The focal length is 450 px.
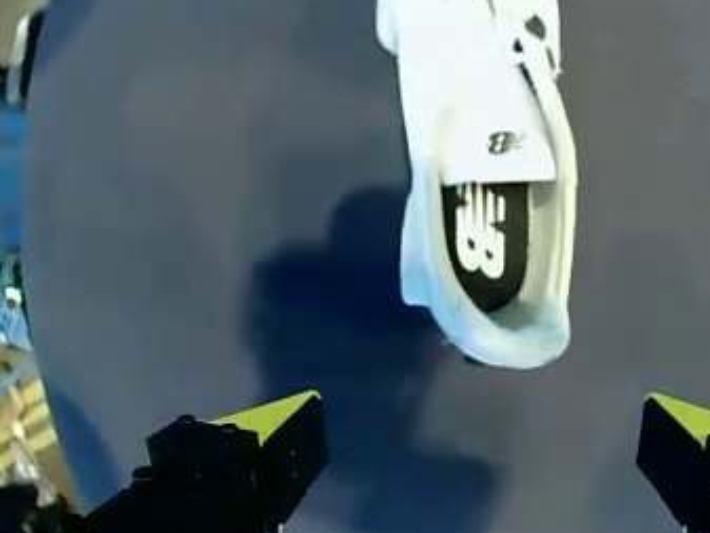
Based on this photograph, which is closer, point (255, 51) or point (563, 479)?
point (255, 51)

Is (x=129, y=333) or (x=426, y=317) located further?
(x=129, y=333)

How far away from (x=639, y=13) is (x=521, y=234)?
0.213 metres

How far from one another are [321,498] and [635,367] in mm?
264

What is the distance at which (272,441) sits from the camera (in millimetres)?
96

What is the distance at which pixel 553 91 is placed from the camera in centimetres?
17.4

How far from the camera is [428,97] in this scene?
0.184 m

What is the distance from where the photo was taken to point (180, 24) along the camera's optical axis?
0.899 ft

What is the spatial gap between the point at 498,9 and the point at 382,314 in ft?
0.642

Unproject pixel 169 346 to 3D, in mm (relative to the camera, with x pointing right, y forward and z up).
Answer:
(-143, 312, -59)

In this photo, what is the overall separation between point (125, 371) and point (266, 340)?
0.135 metres

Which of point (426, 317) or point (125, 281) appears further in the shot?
point (125, 281)

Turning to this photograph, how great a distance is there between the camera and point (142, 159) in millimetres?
292

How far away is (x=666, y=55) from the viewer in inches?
9.27

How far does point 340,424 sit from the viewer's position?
1.006 feet

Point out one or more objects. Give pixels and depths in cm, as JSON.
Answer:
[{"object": "dark insole", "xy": [487, 239], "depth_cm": 18.8}]

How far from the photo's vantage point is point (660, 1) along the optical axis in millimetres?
228

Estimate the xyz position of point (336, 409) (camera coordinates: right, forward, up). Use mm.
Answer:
(-17, 305, -100)
